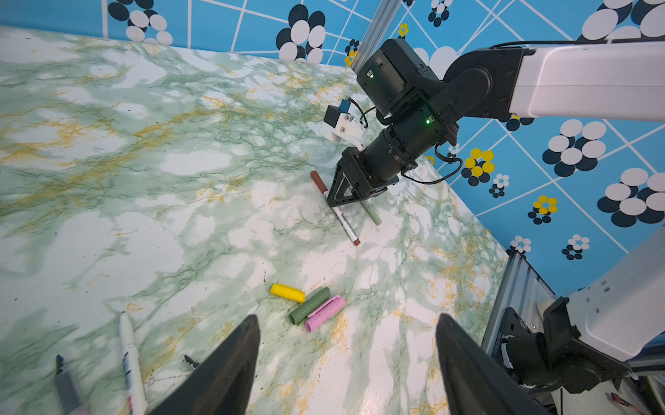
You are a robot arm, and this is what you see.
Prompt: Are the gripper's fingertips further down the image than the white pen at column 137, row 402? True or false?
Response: False.

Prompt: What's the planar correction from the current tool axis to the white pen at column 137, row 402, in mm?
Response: It's 159 millimetres to the left and 126 millimetres down.

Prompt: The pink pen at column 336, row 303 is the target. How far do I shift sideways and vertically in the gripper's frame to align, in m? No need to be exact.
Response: The in-plane displacement from the gripper axis to the pink pen at column 336, row 303 amounts to 0.01 metres to the left and 0.16 metres down.

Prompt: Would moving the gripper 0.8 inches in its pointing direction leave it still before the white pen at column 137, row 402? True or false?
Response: true

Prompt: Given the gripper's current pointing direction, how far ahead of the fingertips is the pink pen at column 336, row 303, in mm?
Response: Approximately 143 millimetres.

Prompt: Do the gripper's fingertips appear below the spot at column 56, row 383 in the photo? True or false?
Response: False.

